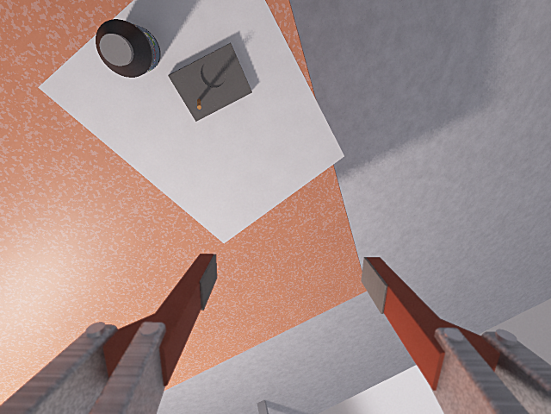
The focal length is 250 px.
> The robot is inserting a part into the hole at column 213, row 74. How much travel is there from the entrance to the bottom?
0.3 cm.
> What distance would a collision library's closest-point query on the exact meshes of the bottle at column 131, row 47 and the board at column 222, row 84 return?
1.9 cm.
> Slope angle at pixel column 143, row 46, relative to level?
58°.
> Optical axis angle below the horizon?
55°.
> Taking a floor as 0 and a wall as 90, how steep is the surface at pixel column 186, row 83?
0°.
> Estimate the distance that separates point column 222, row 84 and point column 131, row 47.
16.6 cm.
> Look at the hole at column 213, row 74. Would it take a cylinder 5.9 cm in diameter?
Nope.
